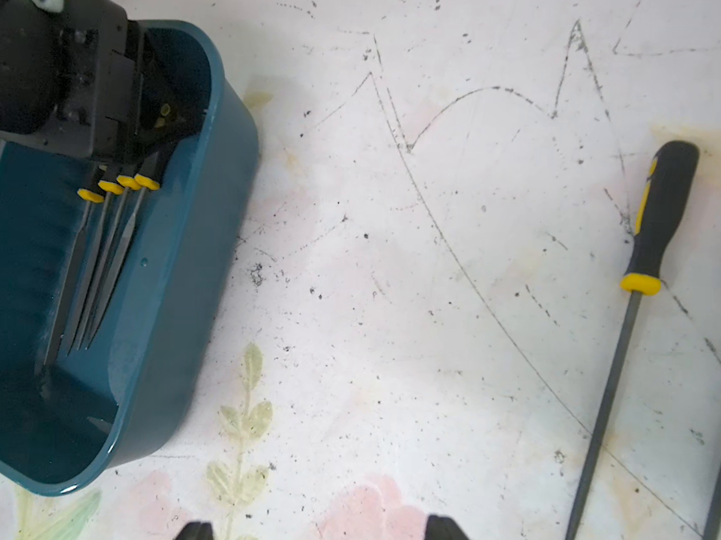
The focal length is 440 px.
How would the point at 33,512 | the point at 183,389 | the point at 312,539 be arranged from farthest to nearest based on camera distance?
the point at 33,512 > the point at 183,389 > the point at 312,539

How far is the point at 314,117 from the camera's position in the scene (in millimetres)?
279

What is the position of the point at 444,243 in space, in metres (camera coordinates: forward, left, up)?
(0.237, -0.043, 0.013)

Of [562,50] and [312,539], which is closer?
[312,539]

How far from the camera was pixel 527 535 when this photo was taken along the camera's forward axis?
0.197m

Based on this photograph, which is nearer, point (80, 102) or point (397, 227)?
point (80, 102)

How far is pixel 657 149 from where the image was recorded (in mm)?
221

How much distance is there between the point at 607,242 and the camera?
217 mm

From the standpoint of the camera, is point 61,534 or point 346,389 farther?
point 61,534

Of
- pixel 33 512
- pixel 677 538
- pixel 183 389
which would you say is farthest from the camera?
pixel 33 512

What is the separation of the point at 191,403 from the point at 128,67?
0.177 meters

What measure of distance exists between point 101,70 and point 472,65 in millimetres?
190

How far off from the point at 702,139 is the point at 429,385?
0.160 m

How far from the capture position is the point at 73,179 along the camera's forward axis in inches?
12.17

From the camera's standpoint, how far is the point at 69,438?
9.88 inches

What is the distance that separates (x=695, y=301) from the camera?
202mm

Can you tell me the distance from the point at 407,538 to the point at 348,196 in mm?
172

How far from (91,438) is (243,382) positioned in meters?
0.110

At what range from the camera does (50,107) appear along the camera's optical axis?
7.50 inches

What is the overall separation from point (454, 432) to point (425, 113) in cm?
16.2

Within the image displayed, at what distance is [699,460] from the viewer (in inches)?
7.42

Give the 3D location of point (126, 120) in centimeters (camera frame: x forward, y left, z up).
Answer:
(20.5, 11.5, 6.8)

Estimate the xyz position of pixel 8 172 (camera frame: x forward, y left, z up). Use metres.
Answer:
(0.268, 0.234, 0.061)
